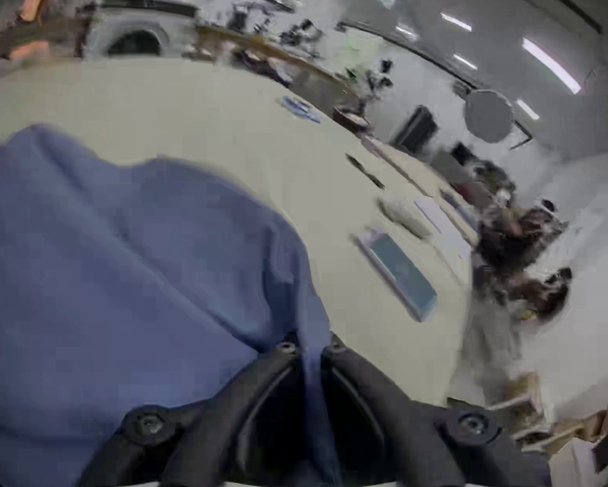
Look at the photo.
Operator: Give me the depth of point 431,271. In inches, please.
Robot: about 13 inches
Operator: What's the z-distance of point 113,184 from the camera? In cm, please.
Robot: about 13 centimeters
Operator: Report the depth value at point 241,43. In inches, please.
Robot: about 41 inches
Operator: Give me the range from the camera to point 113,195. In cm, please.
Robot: about 12 centimeters
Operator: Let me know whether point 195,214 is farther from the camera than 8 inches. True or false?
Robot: false
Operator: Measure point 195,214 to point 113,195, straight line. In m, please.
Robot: about 0.07 meters
